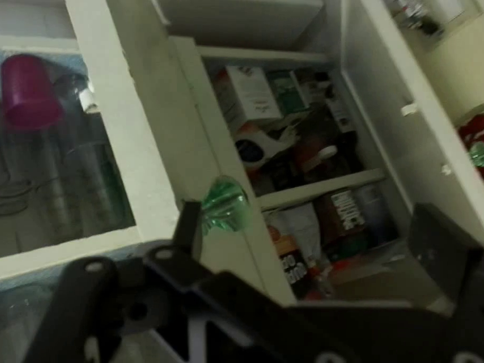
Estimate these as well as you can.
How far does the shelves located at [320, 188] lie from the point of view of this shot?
The range from the camera to the shelves is 76.4 centimetres.
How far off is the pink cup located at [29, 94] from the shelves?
From the shelves to the pink cup it is 52.6 centimetres.
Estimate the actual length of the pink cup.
Lengthwise, the pink cup comes in at around 10.6 centimetres.
